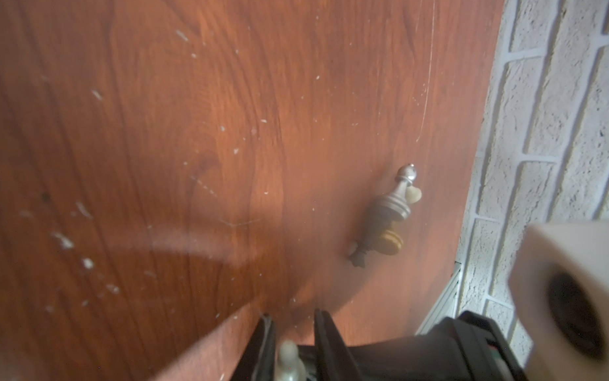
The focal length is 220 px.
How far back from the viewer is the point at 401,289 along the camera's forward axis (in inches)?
9.86

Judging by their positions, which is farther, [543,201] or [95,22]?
[543,201]

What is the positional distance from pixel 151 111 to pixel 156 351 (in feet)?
0.27

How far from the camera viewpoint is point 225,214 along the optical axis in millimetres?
89

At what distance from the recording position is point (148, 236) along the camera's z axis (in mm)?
72

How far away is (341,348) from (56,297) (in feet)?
0.28

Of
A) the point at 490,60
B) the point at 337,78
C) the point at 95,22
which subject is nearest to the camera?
the point at 95,22

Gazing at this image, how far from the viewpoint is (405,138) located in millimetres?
185

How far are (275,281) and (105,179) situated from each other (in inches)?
3.24

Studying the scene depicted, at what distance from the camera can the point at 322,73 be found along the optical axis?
0.365 feet

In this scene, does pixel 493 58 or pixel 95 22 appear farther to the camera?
pixel 493 58

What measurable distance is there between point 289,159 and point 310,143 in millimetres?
15

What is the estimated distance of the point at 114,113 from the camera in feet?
0.20

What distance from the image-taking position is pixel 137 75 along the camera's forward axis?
0.06m

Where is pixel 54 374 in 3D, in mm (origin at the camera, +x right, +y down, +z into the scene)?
(-74, 51, 62)

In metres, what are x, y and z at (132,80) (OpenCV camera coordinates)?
(-0.050, -0.030, 0.063)

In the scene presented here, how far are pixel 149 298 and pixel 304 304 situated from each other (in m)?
0.09

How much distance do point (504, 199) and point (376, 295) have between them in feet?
1.23

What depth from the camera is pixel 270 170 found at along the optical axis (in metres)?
0.10

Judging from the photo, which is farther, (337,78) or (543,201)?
(543,201)

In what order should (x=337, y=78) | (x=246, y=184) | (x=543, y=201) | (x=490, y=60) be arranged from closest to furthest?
(x=246, y=184) < (x=337, y=78) < (x=490, y=60) < (x=543, y=201)

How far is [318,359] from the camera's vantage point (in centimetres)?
8.0

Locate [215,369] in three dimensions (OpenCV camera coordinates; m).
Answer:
(-0.041, 0.078, 0.100)
